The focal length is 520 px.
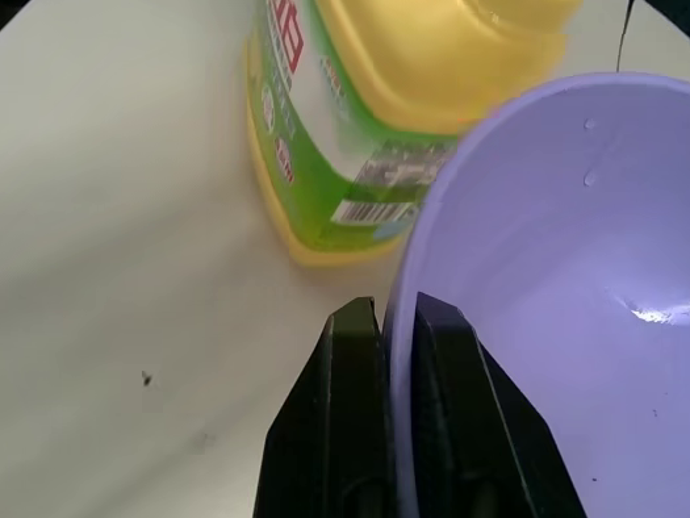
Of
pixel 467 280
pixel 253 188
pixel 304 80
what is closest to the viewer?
pixel 467 280

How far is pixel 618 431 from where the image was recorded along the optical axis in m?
0.128

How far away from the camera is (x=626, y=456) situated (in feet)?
0.417

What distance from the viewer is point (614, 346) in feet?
0.437

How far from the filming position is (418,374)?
73 mm

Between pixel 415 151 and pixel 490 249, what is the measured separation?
73mm

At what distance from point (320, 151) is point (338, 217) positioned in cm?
3.3

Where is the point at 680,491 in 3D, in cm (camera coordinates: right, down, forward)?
(8.5, 5.9, 12.7)

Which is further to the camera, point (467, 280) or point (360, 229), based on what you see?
point (360, 229)

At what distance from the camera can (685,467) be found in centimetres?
12.8

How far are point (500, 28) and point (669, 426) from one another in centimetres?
11.6

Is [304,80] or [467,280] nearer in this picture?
[467,280]

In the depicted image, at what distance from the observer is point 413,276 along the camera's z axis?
0.258ft

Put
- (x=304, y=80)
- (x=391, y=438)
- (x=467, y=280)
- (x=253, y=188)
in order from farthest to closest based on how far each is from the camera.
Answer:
(x=253, y=188) → (x=304, y=80) → (x=467, y=280) → (x=391, y=438)

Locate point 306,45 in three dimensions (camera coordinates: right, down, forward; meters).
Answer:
(-0.014, -0.077, 0.189)

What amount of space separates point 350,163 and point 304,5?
0.187 feet

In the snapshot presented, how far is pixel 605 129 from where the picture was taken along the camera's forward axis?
4.57 inches

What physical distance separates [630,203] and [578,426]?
0.059 m

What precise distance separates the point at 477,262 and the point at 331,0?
0.099m

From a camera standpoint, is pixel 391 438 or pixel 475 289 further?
pixel 475 289

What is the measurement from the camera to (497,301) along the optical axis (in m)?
0.129

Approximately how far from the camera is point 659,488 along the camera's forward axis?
0.126m

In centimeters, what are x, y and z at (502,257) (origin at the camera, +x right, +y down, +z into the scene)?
(3.9, 0.0, 12.6)
